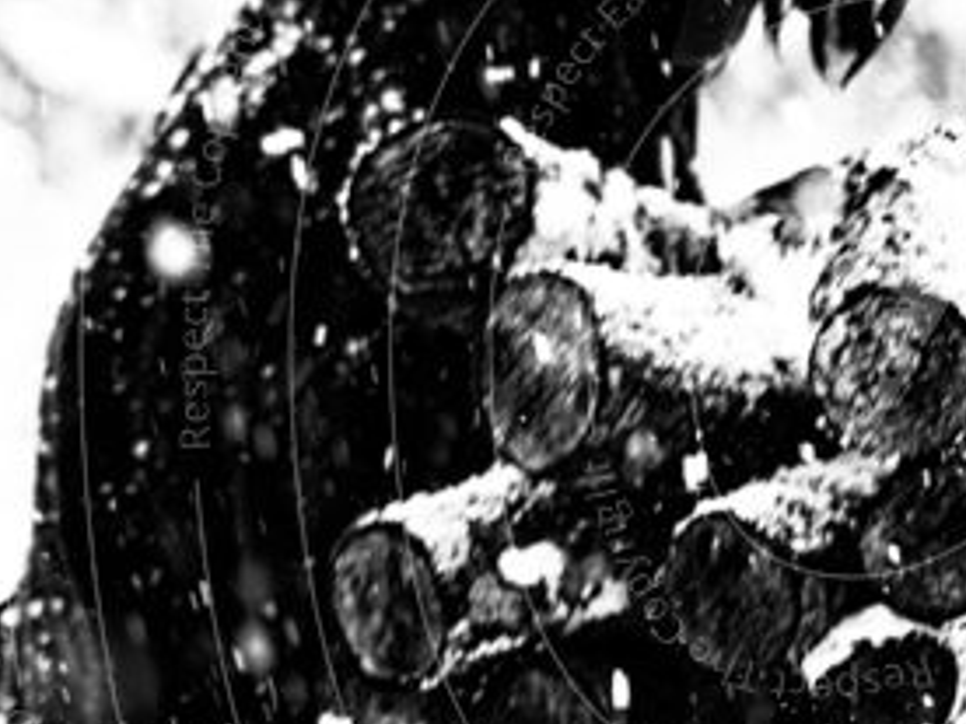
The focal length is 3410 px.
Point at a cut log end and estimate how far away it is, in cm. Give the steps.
Location: (544, 372)
Edges: (544, 470), (547, 274)
Apparent size = sqrt((547 - 544)^2 + (470 - 274)^2) = 196 px
Physical size ≈ 7.6 cm
Distance = focal length * physical size / apparent size = 3410 * 7.6 / 196 = 132.2 cm
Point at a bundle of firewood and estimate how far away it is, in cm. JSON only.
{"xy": [782, 596], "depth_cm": 130.6}
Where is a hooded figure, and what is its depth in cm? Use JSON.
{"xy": [253, 389], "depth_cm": 147.5}
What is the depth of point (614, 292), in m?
1.333
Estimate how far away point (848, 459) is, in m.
1.311
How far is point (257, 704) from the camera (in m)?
1.474
